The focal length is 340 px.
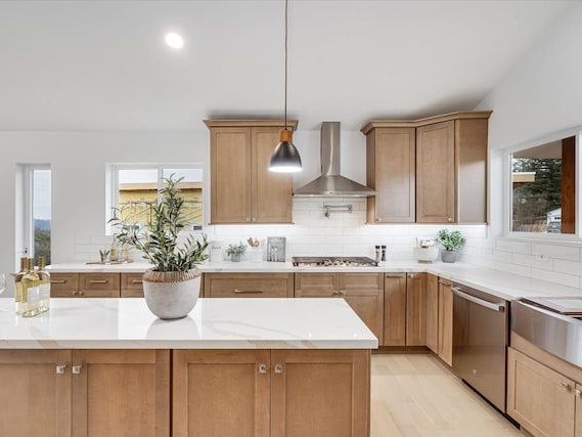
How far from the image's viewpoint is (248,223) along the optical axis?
377 cm

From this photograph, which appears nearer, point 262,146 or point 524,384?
point 524,384

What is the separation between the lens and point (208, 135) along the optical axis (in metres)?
4.07

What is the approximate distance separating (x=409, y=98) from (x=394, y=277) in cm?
188

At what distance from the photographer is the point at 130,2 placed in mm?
2562

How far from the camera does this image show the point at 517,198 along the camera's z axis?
328cm

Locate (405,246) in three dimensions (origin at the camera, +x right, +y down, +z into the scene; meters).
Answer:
(1.40, 0.34, 4.09)

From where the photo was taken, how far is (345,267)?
11.5 ft

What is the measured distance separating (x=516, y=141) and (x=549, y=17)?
3.25ft

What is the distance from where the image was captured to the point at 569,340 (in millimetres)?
1739

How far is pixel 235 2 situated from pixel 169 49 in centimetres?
76

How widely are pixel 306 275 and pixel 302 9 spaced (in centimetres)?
237

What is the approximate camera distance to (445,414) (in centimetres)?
247

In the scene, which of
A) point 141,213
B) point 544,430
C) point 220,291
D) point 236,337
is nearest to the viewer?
point 236,337

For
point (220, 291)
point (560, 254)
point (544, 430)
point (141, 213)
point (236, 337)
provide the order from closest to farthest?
point (236, 337) < point (544, 430) < point (560, 254) < point (220, 291) < point (141, 213)

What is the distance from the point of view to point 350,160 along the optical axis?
414 cm

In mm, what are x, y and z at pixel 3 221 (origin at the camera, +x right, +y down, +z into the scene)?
(-3356, 35, 3978)

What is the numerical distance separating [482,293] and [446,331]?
0.75 meters

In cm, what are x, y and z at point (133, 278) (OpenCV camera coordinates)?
(-162, 62, 348)

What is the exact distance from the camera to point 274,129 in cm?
372

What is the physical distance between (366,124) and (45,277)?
3371 mm

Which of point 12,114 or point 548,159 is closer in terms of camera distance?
point 548,159

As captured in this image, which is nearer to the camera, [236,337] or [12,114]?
[236,337]
